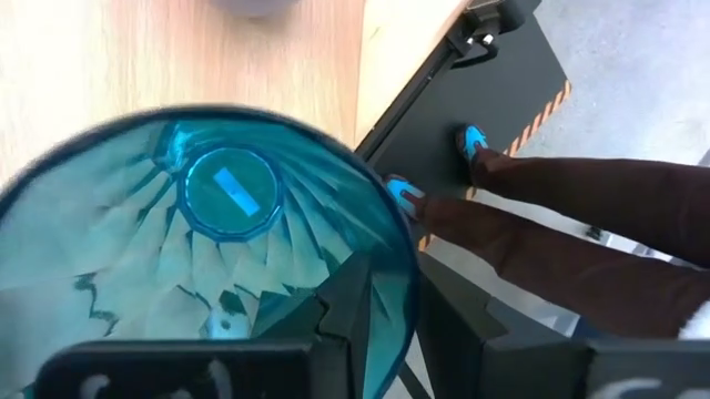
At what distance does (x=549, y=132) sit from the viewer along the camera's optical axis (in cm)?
156.0

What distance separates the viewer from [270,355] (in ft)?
0.114

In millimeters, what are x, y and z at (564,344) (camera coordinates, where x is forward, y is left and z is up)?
(37, -22, -15)

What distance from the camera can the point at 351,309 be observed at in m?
0.068

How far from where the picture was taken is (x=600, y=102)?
5.290ft

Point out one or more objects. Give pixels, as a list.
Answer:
- teal tumbler (211, 256)

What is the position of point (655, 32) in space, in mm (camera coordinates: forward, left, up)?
(1620, -1352, 778)

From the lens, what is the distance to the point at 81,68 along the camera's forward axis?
0.185m

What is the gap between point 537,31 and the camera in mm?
1412

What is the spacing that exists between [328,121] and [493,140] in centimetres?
136.6

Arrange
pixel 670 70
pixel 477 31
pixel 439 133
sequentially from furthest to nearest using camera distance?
pixel 670 70, pixel 439 133, pixel 477 31

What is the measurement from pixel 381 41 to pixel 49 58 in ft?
0.672

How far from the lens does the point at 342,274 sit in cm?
8.7

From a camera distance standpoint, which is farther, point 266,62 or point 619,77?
point 619,77

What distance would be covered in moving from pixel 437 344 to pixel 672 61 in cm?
232.3

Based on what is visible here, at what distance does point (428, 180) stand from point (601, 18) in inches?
40.82

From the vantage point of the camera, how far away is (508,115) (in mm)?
1461

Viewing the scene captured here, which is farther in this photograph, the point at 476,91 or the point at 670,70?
the point at 670,70
